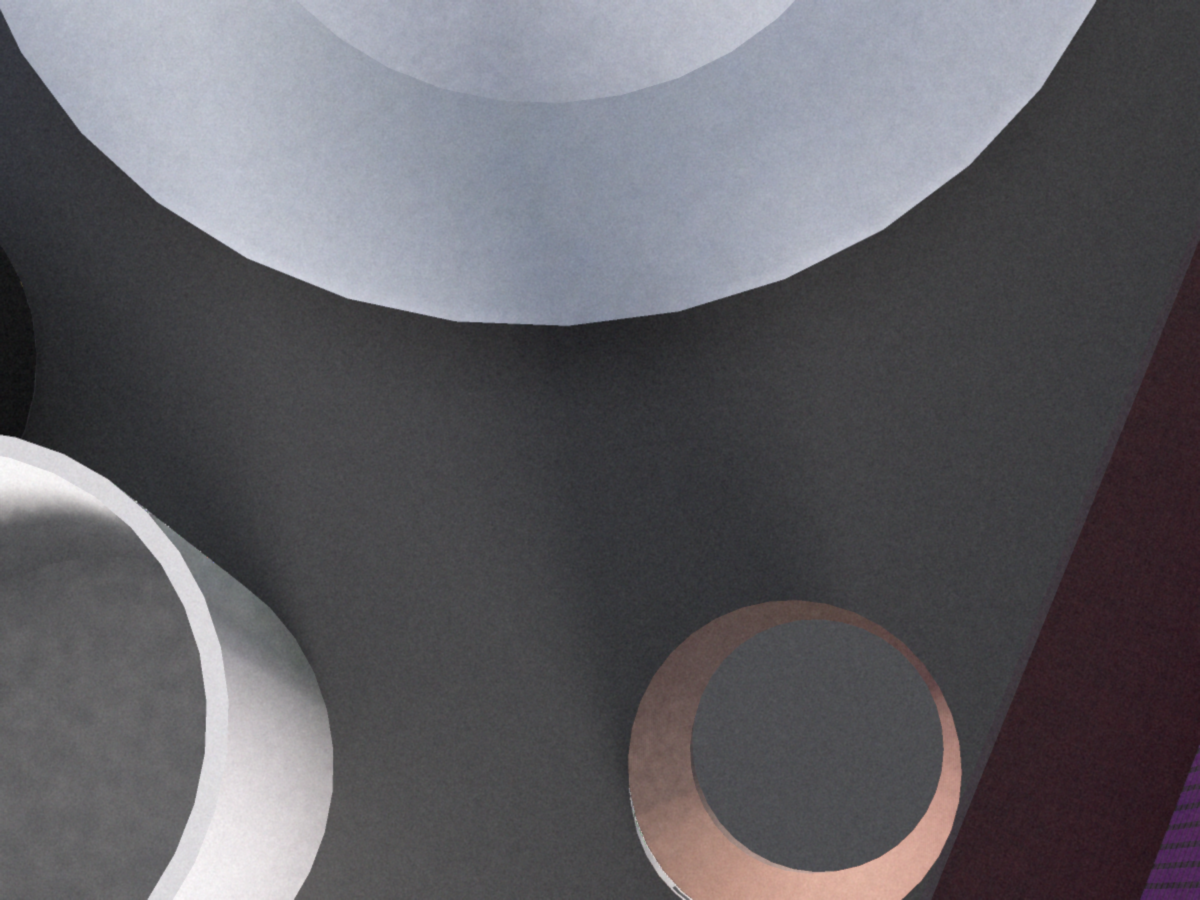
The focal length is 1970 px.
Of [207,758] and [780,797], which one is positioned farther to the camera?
[207,758]

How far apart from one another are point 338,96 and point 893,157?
10.7cm

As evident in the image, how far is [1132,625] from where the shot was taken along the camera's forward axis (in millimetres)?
1096

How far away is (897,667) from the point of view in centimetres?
23.8

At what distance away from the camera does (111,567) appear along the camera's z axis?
366 millimetres

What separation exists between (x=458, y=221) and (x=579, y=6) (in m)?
0.05

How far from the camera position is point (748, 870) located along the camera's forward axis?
0.833 feet

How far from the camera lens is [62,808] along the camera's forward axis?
1.168 feet

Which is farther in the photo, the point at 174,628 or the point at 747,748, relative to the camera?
the point at 174,628

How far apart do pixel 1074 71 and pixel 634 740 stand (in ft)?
0.60

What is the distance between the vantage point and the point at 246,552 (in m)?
0.37

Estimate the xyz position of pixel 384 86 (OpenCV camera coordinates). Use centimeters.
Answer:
(-4.2, -7.1, 38.4)

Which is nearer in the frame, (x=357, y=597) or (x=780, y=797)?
(x=780, y=797)

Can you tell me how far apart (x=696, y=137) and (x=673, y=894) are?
14.1cm

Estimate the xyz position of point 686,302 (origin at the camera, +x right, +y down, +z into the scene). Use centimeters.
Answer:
(1.6, -2.7, 35.8)

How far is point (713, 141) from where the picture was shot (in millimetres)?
375

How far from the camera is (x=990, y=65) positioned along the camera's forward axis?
0.37 metres
